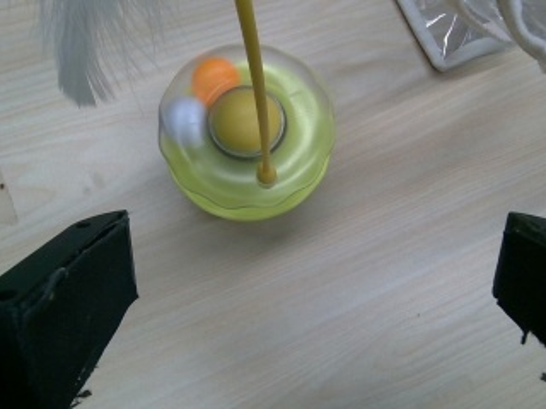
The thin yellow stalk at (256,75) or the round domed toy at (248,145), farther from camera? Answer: The round domed toy
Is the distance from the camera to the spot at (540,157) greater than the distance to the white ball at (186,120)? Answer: Yes
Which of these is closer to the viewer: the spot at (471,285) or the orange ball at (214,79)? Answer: The orange ball at (214,79)
